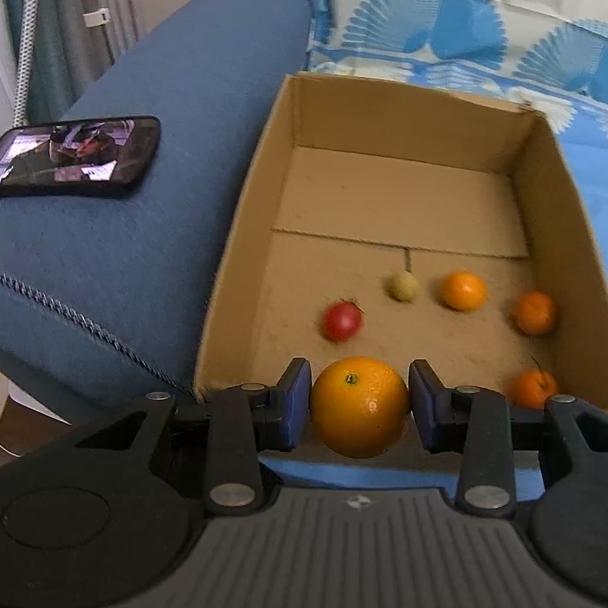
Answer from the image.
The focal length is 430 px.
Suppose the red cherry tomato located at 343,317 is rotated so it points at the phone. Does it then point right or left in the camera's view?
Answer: left
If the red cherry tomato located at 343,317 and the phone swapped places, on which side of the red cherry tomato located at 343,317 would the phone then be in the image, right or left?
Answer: right
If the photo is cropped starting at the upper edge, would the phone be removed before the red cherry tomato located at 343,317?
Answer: yes
